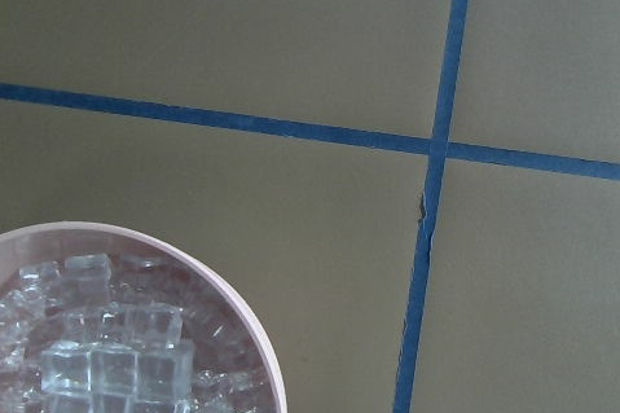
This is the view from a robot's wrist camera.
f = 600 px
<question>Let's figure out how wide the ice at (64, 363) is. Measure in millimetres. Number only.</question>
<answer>25</answer>
